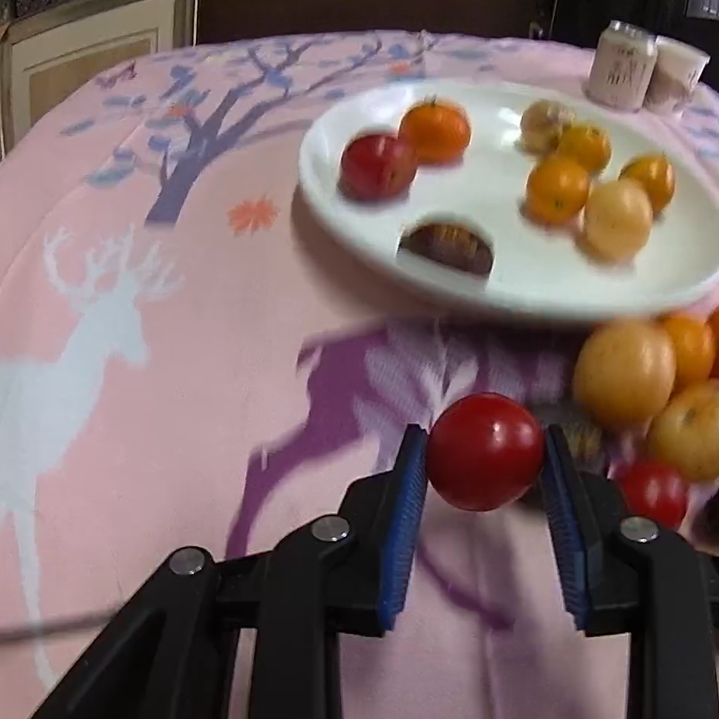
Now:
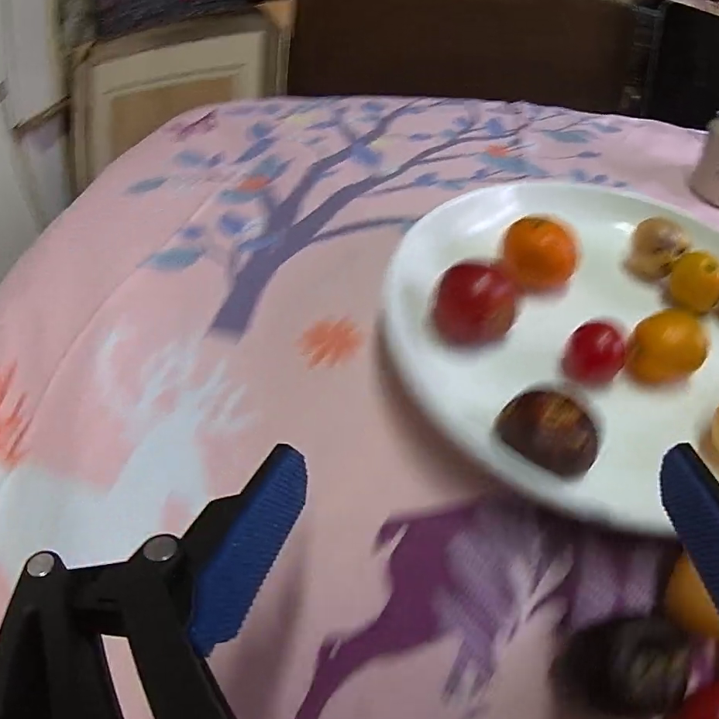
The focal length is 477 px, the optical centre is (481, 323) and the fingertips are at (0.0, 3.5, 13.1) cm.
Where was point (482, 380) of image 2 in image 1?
[387, 224]
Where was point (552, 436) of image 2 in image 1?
[450, 247]
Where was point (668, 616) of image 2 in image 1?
[578, 403]
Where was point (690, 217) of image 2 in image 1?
[579, 105]
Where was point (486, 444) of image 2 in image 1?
[393, 260]
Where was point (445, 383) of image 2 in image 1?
[354, 224]
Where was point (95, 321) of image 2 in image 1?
[37, 233]
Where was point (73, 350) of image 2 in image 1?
[18, 260]
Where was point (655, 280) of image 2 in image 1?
[545, 152]
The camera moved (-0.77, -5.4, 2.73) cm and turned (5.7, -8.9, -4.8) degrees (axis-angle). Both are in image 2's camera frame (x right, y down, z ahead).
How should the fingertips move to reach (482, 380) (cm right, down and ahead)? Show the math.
Match in image 1: (387, 224)
Lens distortion: small
With the camera's turn undone = (387, 224) rotated by (-5.7, 8.9, 4.8) degrees = (469, 270)
Shift in y = 270 − 380 = -110 px
Pixels from centre = 270 − 323 = -53 px
Depth = (focal length × move down − pixels from centre × move ahead) ÷ shift = (477 × (-5.4) − (-53) × 2.73) ÷ (-110) = (-2575.8 − (-144.69)) ÷ (-110) = -2431.11 ÷ (-110) = 22.1 cm
Right of the camera = (x − centre x) × depth ÷ focal length = (482 − 481) × 22.1 ÷ 477 = 0.0 cm
Down from the camera = (y − centre y) × depth ÷ focal length = (380 − 323) × 22.1 ÷ 477 = 2.6 cm
Offset = (right, down, depth) − fingertips = (0.0, 2.6, 22.1) − (0.0, 3.5, 13.1) = (0.0, -0.9, 9.0) cm
Between the fingers? no
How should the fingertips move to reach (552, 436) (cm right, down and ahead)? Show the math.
Match in image 1: (450, 247)
Lens distortion: small
With the camera's turn undone = (450, 247) rotated by (-5.7, 8.9, 4.8) degrees = (529, 296)
Shift in y = 296 − 436 = -140 px
Pixels from centre = 296 − 323 = -27 px
Depth = (focal length × move down − pixels from centre × move ahead) ÷ shift = (477 × (-5.4) − (-27) × 2.73) ÷ (-140) = (-2575.8 − (-73.71)) ÷ (-140) = -2502.09 ÷ (-140) = 17.9 cm
Right of the camera ≈ 2.8 cm
Down from the camera ≈ 4.4 cm
Offset = (right, down, depth) − fingertips = (2.8, 4.4, 17.9) − (0.0, 3.5, 13.1) = (2.8, 0.9, 4.8) cm
Between the fingers? no
